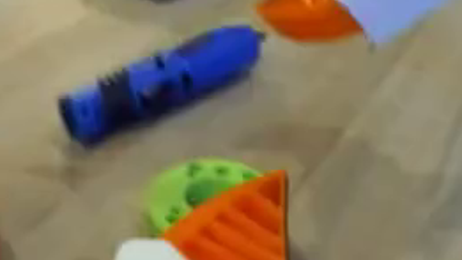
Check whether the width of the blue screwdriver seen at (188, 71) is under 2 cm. no
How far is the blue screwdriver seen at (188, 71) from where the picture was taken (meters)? Estimated at 0.538 m.
